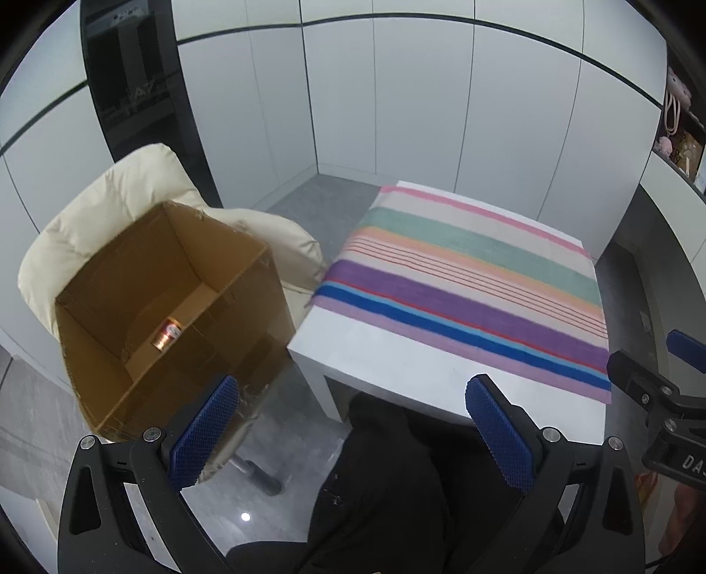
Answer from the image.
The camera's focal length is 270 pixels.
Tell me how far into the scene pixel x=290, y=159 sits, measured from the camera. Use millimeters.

1403 millimeters

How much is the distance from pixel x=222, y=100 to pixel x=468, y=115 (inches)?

43.1 inches

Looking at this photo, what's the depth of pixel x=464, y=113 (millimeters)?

947 millimeters

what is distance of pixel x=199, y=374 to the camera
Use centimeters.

24.3 centimeters

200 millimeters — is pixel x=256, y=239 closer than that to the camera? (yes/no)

no

